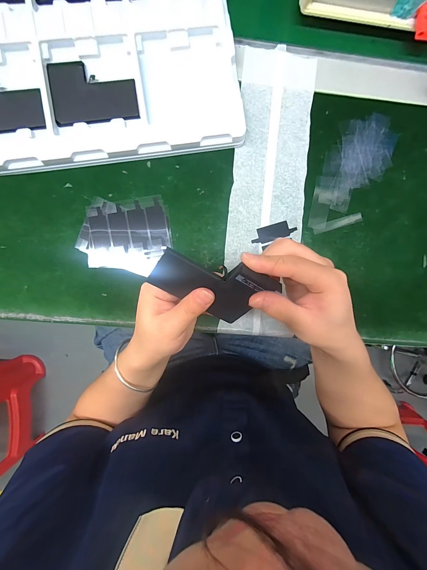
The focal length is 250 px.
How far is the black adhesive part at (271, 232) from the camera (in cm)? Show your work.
Opposite edges: (251, 241), (296, 227)
Physical size ≈ 5.8 cm
Size in the image = √((296 - 251)² + (241 - 227)²) = 47 px
Depth = focal length × physical size / size in the image = 250 × 5.8 / 47 = 30.9 cm
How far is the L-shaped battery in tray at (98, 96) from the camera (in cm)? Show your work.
Opposite edges: (50, 94), (136, 94)
Physical size ≈ 9.4 cm
Size in the image = 136 - 50 = 86 px
Depth = focal length × physical size / size in the image = 250 × 9.4 / 86 = 27.3 cm
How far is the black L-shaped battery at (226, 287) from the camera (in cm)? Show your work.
Opposite edges: (146, 281), (281, 291)
Physical size ≈ 10.9 cm
Size in the image = √((281 - 146)² + (291 - 281)²) = 135 px
Depth = focal length × physical size / size in the image = 250 × 10.9 / 135 = 20.2 cm
